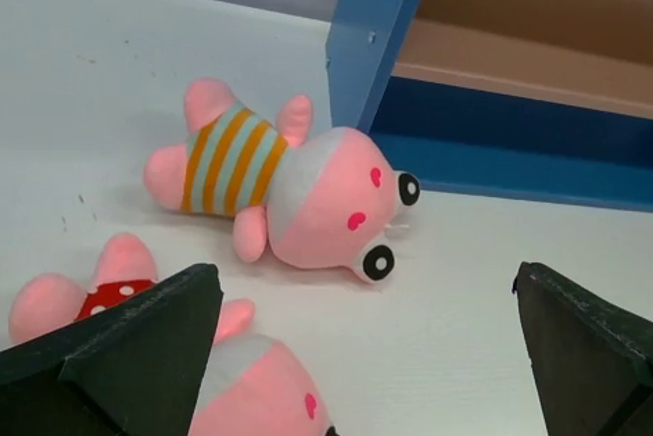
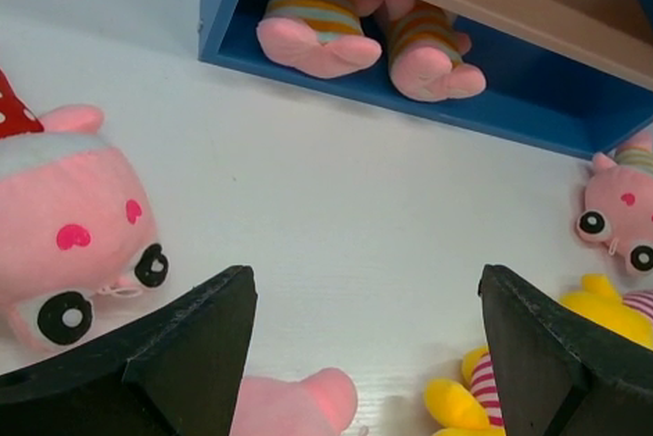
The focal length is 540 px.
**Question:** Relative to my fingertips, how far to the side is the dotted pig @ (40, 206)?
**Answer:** Left: 6.4 inches

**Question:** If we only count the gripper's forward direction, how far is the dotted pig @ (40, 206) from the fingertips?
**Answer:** 3.4 inches

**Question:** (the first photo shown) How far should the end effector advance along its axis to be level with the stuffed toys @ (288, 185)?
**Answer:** 7.1 inches

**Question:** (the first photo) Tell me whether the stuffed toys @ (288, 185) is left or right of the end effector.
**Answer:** Left

